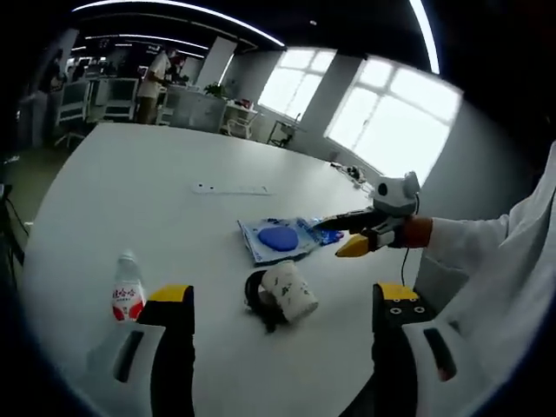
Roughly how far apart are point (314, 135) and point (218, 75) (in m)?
4.008

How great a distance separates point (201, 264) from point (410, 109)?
282.3 cm

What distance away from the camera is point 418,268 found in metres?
0.678

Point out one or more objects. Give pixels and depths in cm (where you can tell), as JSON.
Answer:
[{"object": "white sleeve", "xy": [486, 252]}, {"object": "paper cup", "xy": [293, 293], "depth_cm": 24.0}, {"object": "water bottle", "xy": [128, 292]}, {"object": "white power strip", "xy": [230, 188], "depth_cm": 53.6}, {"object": "small blue packet", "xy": [327, 233]}, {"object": "white table", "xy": [130, 191], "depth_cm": 31.8}]

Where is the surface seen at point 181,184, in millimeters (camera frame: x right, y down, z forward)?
(-277, -60, 436)

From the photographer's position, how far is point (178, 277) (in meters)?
0.240

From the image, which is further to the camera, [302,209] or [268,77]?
[268,77]

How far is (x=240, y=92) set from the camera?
4704 mm

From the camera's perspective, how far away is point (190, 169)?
518mm

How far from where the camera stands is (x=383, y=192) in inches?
11.12

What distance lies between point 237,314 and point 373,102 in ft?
9.786

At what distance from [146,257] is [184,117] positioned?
144.0 cm

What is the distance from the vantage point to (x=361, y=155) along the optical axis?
2.438m

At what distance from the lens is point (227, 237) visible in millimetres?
368

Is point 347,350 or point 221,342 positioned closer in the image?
point 221,342

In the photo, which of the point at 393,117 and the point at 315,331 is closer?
the point at 315,331

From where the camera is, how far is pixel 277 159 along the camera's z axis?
3.300ft

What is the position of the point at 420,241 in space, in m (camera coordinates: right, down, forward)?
(0.252, 0.064, 0.265)
